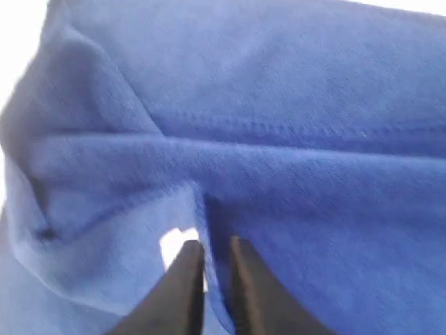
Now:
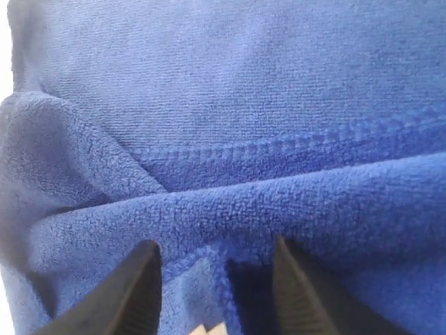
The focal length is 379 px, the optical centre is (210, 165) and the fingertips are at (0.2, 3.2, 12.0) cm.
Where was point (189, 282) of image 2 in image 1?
[173, 202]
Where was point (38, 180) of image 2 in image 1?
[61, 102]
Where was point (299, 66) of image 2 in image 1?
[280, 75]
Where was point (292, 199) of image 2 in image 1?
[257, 162]
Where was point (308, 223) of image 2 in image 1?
[264, 179]
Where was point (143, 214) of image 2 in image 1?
[148, 148]
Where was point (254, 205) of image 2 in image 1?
[231, 160]
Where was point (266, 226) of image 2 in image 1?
[236, 175]
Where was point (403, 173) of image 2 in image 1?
[328, 160]
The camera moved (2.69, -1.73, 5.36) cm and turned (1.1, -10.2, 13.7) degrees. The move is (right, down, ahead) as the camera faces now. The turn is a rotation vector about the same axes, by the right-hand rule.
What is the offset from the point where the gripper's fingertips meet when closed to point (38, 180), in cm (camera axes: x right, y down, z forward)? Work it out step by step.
In image 1: (61, 102)
Lens distortion: small
Corrected for the turn = (61, 102) rotated by (-1.1, 10.2, -13.7) degrees = (125, 140)
Disparity in x = 125 − 38 = 87 px
Pixels from centre = 125 − 210 = -85 px
Depth = (focal length × move right − pixels from centre × move ahead) / disparity = (379 × 2.69 − (-85) × 5.36) / 87 = (1019.51 − (-455.6)) / 87 = 1475.11 / 87 = 17.0 cm
Right of the camera = (x − centre x) × depth / focal length = (38 − 210) × 17.0 / 379 = -7.7 cm
Down from the camera = (y − centre y) × depth / focal length = (180 − 165) × 17.0 / 379 = 0.7 cm
Offset = (right, down, depth) − fingertips = (-7.7, 0.7, 17.0) − (0.2, 3.2, 12.0) = (-7.9, -2.5, 5.0) cm
Between the fingers? no
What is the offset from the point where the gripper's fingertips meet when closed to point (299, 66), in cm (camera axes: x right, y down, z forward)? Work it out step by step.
In image 1: (280, 75)
Lens distortion: small
Corrected for the turn = (280, 75) rotated by (-1.1, 10.2, -13.7) degrees = (328, 56)
Disparity in x = 328 − 299 = 29 px
Pixels from centre = 328 − 210 = 118 px
Depth = (focal length × move right − pixels from centre × move ahead) / disparity = (379 × 2.69 − 118 × 5.36) / 29 = (1019.51 − 632.48) / 29 = 387.03 / 29 = 13.3 cm
Right of the camera = (x − centre x) × depth / focal length = (299 − 210) × 13.3 / 379 = 3.1 cm
Down from the camera = (y − centre y) × depth / focal length = (66 − 165) × 13.3 / 379 = -3.5 cm
Offset = (right, down, depth) − fingertips = (3.1, -3.5, 13.3) − (0.2, 3.2, 12.0) = (2.9, -6.7, 1.3) cm
Between the fingers? no
